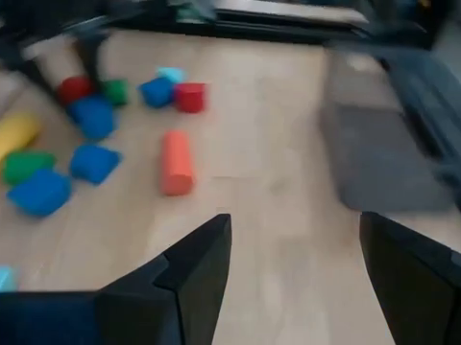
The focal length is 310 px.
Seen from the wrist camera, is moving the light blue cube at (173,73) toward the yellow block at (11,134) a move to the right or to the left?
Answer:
left
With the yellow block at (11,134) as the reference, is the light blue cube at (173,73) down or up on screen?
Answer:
up
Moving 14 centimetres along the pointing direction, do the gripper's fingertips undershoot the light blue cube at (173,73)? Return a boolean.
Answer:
true
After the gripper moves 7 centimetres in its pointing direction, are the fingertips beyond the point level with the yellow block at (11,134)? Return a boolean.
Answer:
false
